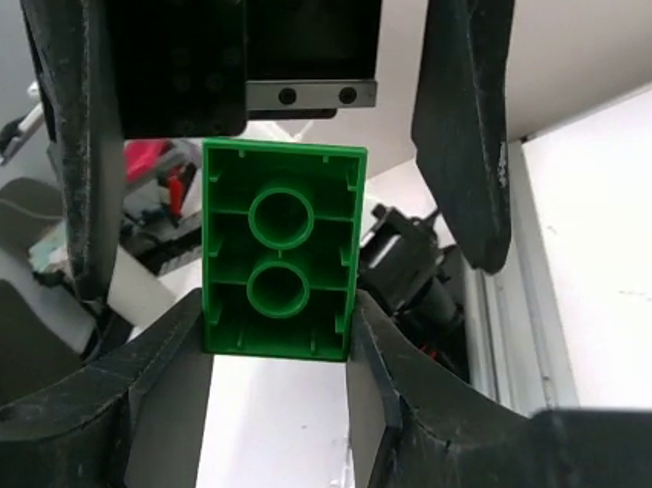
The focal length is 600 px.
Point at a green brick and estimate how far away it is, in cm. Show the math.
Pixel: (283, 202)
Edges: (271, 355), (285, 144)
Apparent span = sqrt((285 - 271)^2 + (355 - 144)^2) = 211 px
Actual span: about 4.6 cm
Depth = focal length * actual span / apparent span = 600 * 4.6 / 211 = 13.1 cm
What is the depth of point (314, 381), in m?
0.670
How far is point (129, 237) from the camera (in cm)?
284.4
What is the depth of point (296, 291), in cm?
12.7
